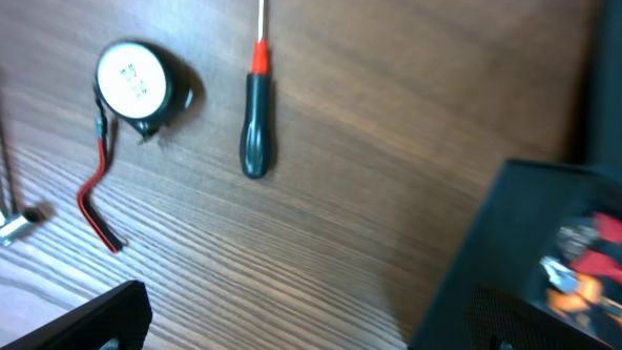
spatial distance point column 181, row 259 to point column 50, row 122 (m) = 0.143
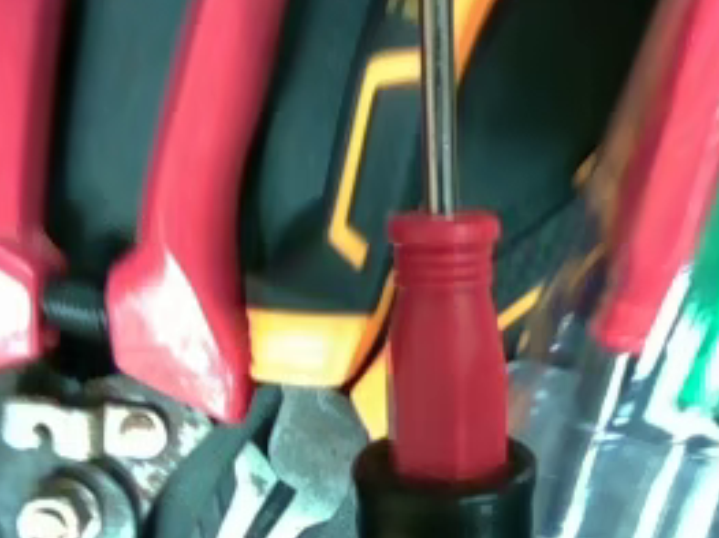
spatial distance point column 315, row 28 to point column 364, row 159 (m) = 0.025
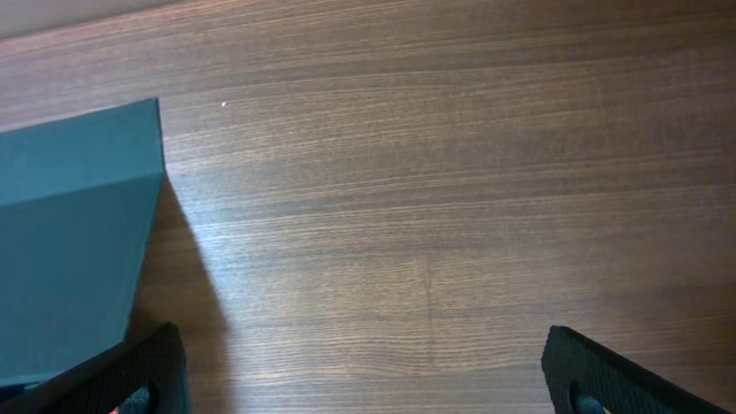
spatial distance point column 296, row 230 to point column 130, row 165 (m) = 0.184
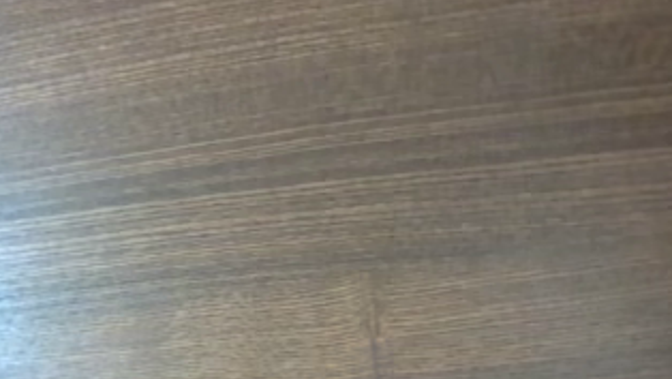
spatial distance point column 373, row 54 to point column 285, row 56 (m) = 0.041
